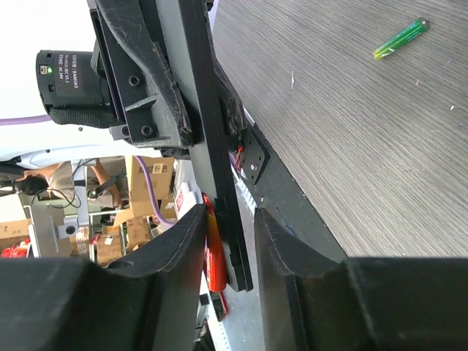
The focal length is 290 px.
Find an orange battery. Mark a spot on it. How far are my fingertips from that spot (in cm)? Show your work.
Where the fingertips would meet: at (229, 210), depth ≈ 14.9 cm
Orange battery: at (213, 254), depth ≈ 13.8 cm
Forward = object depth - fingertip depth = 13.8 - 14.9 = -1.1 cm
Right of the fingertips ≈ -0.7 cm
Down from the fingertips ≈ 2.0 cm
Total distance = sqrt(forward^2 + right^2 + down^2) = sqrt((-1.1)^2 + (-0.7)^2 + 2.0^2) = 2.4 cm
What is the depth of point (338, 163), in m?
0.308
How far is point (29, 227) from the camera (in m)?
0.590
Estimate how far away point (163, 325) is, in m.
0.064
